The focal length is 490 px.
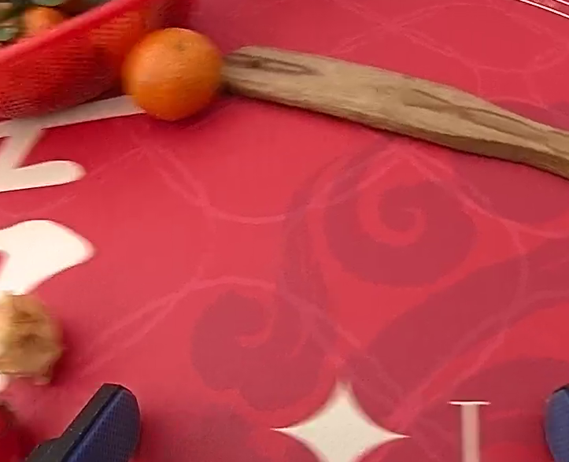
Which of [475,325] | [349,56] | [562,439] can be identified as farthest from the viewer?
[349,56]

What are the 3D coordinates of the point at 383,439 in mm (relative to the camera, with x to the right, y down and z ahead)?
(23, 50, 107)

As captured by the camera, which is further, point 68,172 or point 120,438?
point 68,172

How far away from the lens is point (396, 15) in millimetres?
235

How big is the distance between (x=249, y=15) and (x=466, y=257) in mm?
183

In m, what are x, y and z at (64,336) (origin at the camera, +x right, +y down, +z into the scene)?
(-0.067, 0.031, 0.134)

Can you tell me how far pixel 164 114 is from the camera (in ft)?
0.585

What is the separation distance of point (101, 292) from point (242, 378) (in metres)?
0.054

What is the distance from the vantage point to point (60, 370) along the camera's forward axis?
127 mm

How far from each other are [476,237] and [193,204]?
9.3 cm

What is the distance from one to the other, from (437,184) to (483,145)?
2.4cm

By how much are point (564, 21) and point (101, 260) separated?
0.887 feet

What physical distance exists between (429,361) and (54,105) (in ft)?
0.617

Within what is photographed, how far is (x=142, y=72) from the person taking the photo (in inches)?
6.69

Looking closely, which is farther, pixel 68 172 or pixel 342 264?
pixel 68 172

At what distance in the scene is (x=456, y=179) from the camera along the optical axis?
0.513 ft

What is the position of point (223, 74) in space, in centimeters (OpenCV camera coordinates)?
(-2.6, -6.5, 19.3)

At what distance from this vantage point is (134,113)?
0.198m

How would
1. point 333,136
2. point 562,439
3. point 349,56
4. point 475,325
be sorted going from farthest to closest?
1. point 349,56
2. point 333,136
3. point 475,325
4. point 562,439

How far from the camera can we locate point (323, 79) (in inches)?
7.25

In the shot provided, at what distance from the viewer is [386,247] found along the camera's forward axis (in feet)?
0.466

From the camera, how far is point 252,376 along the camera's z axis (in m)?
0.121

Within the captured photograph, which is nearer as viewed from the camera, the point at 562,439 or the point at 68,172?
the point at 562,439
